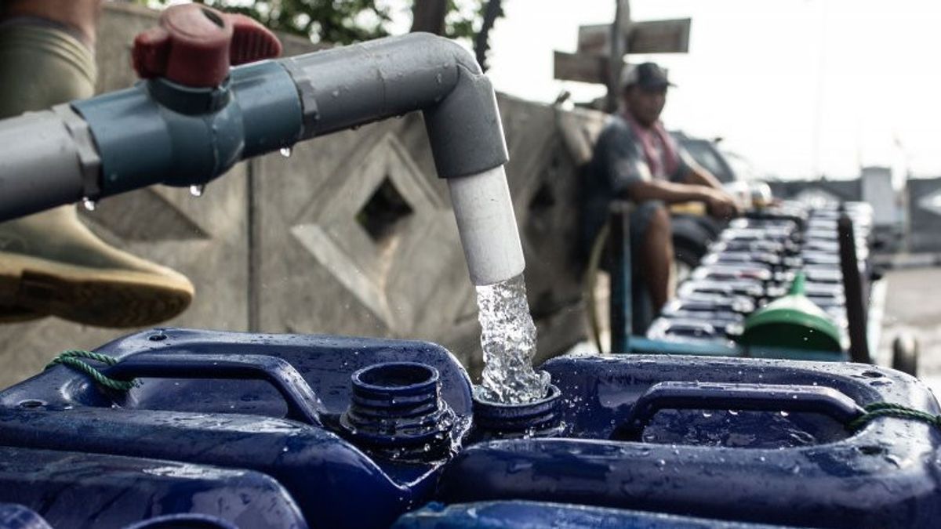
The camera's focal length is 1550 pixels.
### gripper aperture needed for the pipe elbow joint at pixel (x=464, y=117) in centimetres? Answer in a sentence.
The width across the pipe elbow joint at pixel (x=464, y=117) works out to 4.5 centimetres.

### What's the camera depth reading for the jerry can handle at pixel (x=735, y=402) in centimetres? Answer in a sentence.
The jerry can handle at pixel (x=735, y=402) sits 86.4 centimetres from the camera.

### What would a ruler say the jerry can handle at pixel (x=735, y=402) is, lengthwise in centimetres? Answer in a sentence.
Measured along its longest side, the jerry can handle at pixel (x=735, y=402) is about 12.7 centimetres.

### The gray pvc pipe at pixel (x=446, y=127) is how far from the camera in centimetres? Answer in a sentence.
Relative to the camera, the gray pvc pipe at pixel (x=446, y=127) sits at a depth of 95.0 centimetres.

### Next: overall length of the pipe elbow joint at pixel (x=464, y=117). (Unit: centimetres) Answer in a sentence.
The longest visible dimension of the pipe elbow joint at pixel (x=464, y=117) is 8.3 centimetres.

